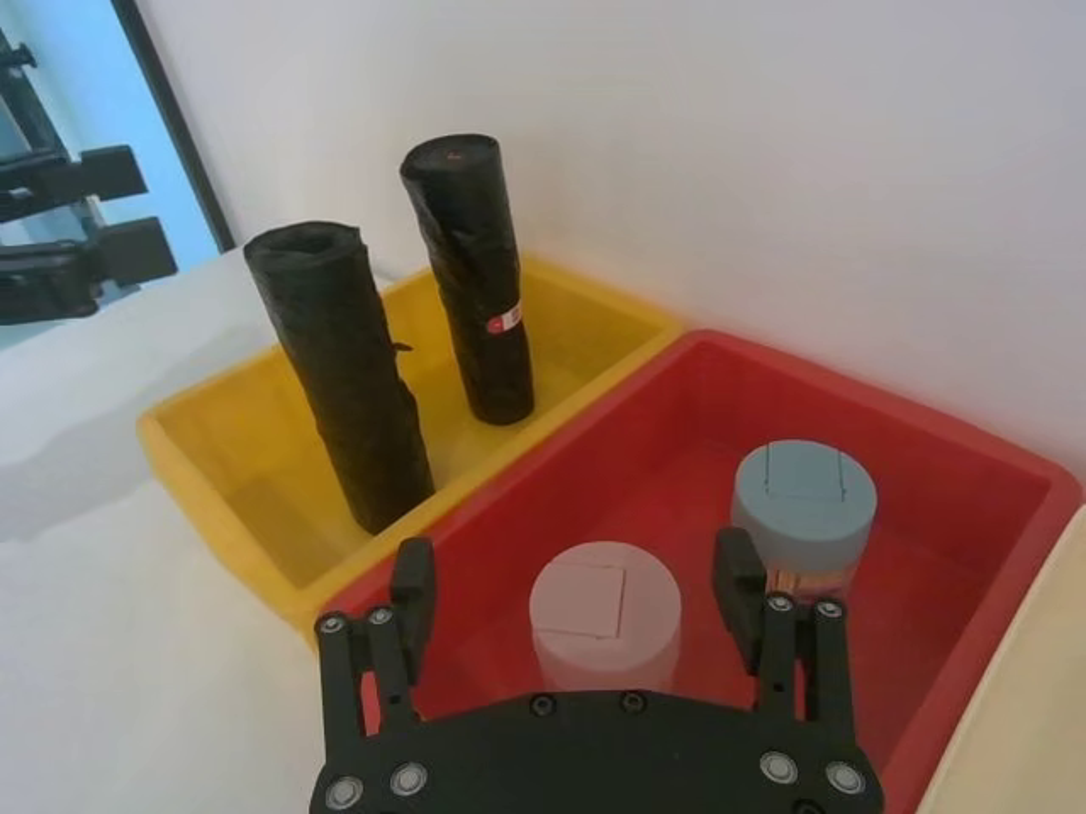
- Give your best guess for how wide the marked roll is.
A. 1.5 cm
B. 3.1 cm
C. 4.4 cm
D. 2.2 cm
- C.
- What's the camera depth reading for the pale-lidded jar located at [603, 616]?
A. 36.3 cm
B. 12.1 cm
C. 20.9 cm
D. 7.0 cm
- C.
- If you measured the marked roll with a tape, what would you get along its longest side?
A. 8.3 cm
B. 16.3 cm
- B.
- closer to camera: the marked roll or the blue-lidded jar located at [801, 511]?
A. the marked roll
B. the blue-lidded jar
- B.
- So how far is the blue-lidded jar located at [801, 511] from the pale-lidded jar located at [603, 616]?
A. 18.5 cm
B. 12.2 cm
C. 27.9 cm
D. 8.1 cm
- D.
